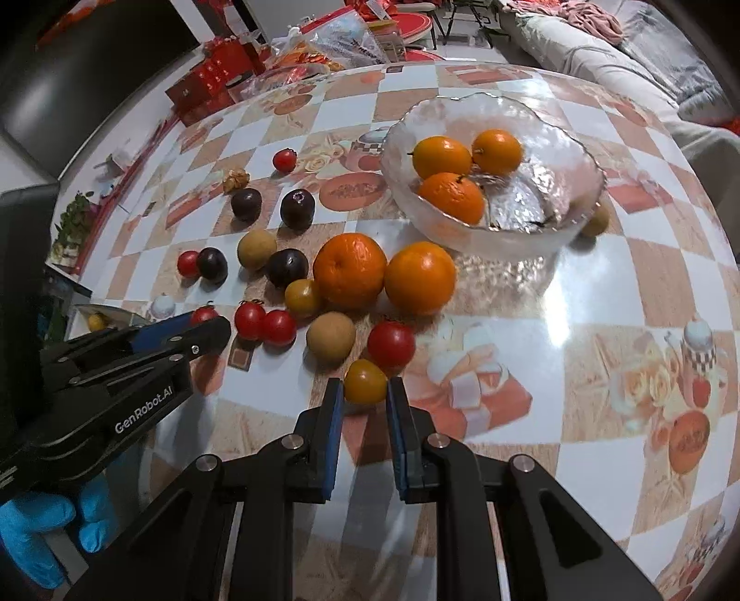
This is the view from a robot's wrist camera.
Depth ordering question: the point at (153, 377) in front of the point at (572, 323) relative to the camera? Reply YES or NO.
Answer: YES
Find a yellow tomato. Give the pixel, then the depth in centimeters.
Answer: (365, 381), 11.9 cm
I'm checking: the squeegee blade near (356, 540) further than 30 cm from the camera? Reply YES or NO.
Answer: This photo doesn't show any squeegee blade.
